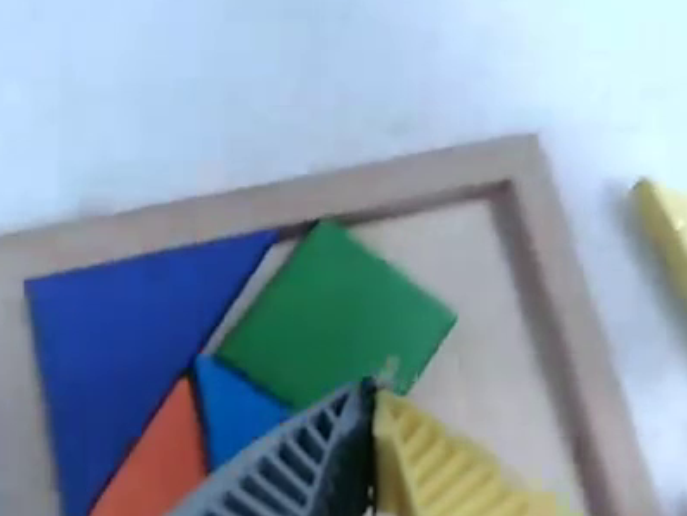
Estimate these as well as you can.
Q1. Say the depth of the green square near <335, 313>. I need it in cm.
A1. 15.9

Q2. what depth is the square wooden tray near <565, 325> at
I need it in cm.
A2. 16.6

Q3. How far away does the small blue triangle near <237, 401> sit from the point where this was shot, in cm?
A3. 15.3

Q4. I'd like the distance from the camera to the large blue triangle near <126, 332>. I need it in cm.
A4. 15.5

Q5. What distance is there between the large blue triangle near <126, 332> and the square wooden tray near <565, 325>, in cm?
A5. 9.0

Q6. How distant is pixel <218, 9> from the green square near <335, 313>, in cm?
A6. 7.9

